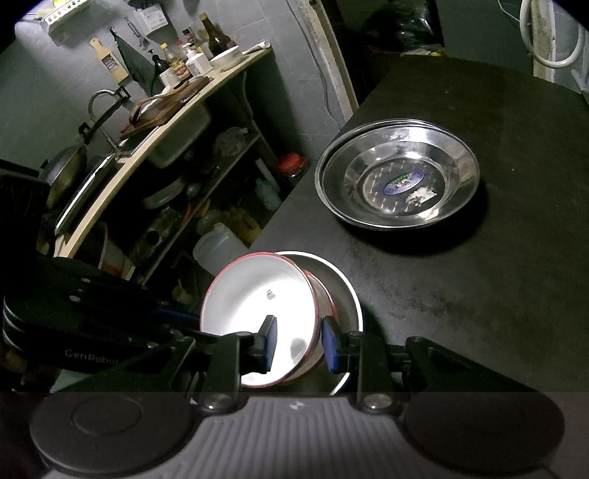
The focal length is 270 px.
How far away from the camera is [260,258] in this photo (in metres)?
0.175

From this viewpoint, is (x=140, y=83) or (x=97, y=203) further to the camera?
(x=140, y=83)

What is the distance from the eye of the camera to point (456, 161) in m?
0.239

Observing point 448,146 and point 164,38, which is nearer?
point 448,146

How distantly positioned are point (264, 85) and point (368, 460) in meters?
1.298

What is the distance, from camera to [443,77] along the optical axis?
1.216ft

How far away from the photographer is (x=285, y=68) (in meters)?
0.918

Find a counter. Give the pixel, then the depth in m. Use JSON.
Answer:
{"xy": [177, 114], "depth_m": 0.735}

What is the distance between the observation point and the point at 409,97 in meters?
0.363

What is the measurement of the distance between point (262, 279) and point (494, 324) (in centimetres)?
18.9

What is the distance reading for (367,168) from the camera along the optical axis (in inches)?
11.49

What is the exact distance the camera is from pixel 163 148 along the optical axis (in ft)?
2.767

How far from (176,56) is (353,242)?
132.3 centimetres

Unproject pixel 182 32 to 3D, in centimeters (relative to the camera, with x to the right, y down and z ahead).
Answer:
(-56.3, -107.3, 90.2)

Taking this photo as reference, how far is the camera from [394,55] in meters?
1.307

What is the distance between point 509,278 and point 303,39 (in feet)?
3.247

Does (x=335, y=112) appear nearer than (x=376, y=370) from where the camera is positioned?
No

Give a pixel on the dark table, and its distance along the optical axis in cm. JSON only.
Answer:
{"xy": [497, 280], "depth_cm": 19.2}

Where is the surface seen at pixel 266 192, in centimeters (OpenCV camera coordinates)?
(-16.4, -31.3, 135.1)

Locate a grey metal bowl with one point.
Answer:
(346,291)
